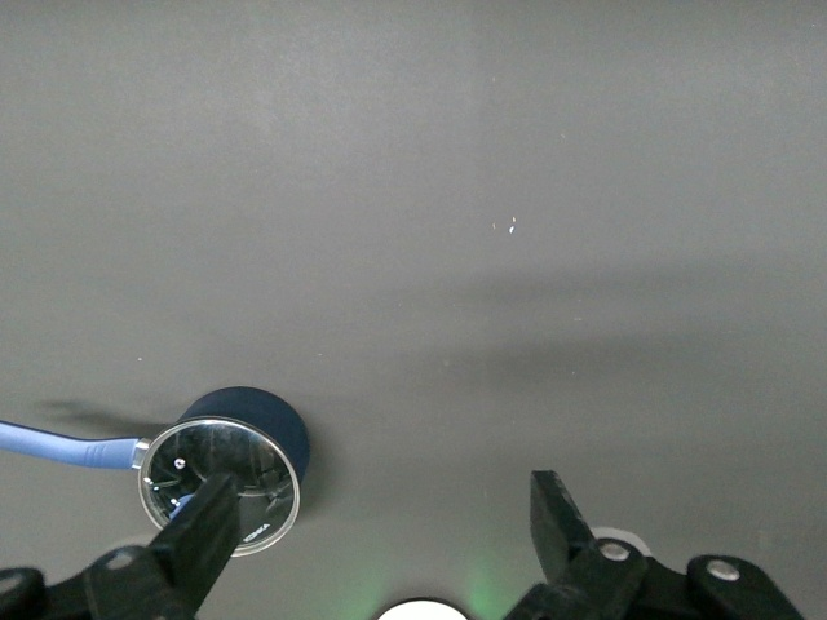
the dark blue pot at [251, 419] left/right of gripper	Left
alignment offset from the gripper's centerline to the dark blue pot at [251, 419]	Left 0.171 metres; down 0.083 metres
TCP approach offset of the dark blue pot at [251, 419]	0.373 metres
